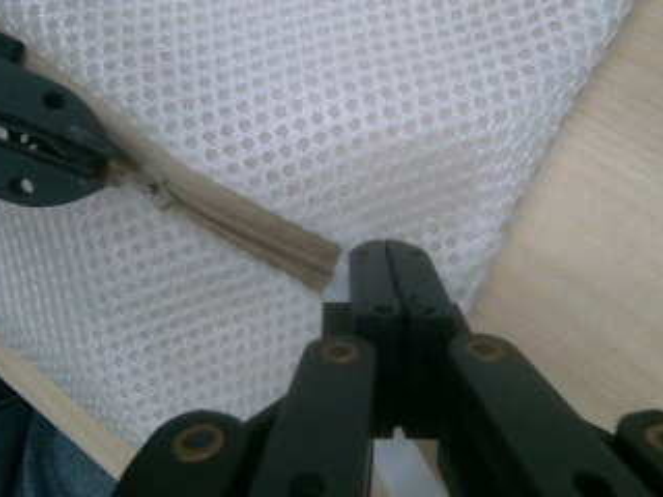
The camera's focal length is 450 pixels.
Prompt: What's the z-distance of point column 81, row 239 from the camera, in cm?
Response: 12.9

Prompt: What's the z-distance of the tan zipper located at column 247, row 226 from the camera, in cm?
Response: 11.8

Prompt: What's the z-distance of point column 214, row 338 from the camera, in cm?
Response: 12.3

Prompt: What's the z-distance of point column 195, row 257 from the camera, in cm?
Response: 12.3

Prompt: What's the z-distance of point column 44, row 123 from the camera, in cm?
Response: 11.4

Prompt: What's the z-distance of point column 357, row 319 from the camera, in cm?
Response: 6.9

